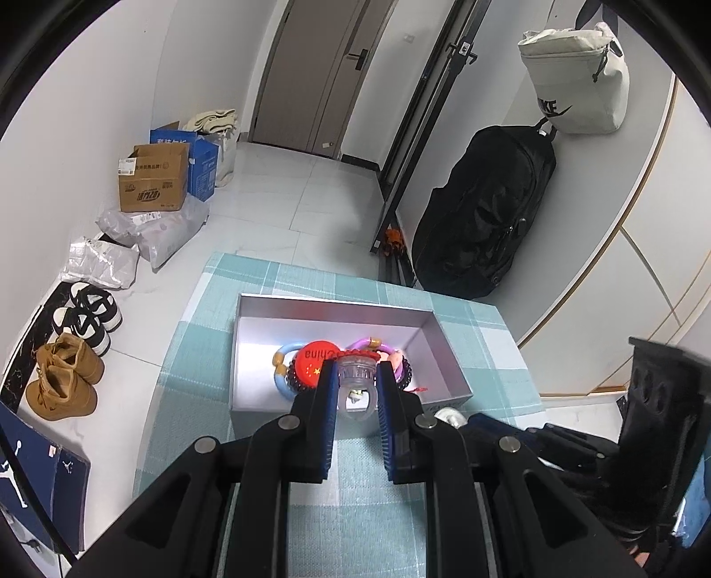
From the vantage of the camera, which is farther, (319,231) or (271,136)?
(271,136)

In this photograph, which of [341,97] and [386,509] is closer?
[386,509]

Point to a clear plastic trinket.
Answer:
(356, 394)

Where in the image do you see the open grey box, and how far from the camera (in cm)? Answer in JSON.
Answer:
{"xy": [329, 311], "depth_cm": 23.3}

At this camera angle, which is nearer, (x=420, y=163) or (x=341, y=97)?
(x=420, y=163)

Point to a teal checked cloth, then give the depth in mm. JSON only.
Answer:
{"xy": [200, 356], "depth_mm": 211}

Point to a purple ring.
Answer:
[360, 343]

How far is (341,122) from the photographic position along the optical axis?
79.24 inches

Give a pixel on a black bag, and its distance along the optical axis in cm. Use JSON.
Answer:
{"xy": [485, 218], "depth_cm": 48.1}

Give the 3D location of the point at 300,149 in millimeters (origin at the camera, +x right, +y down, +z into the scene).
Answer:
(-494, -1390, 2169)

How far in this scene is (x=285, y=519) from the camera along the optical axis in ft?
0.154

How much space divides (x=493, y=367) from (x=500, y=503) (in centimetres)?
31.3

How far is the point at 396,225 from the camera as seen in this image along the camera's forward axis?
138.3cm

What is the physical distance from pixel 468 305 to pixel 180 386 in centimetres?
39.5

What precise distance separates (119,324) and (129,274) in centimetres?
19.0

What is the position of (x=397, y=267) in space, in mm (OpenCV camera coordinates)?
(184, -154, 1166)

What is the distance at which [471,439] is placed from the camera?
7.3 cm

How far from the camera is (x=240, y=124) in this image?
1899mm

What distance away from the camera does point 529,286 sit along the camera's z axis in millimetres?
497

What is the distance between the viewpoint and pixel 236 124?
3.773 feet

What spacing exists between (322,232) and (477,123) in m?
0.838

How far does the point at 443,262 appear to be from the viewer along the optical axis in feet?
1.924
